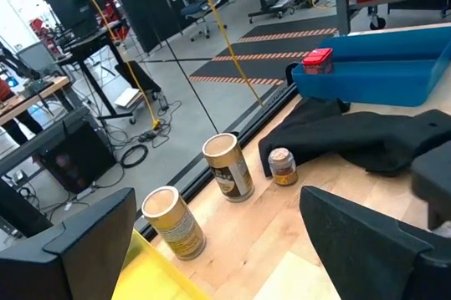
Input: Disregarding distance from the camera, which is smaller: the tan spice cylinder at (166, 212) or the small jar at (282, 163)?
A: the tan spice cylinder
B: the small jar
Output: B: the small jar
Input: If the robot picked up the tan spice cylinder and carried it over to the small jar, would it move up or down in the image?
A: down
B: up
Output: B: up
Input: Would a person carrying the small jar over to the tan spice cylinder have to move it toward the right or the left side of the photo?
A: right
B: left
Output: B: left
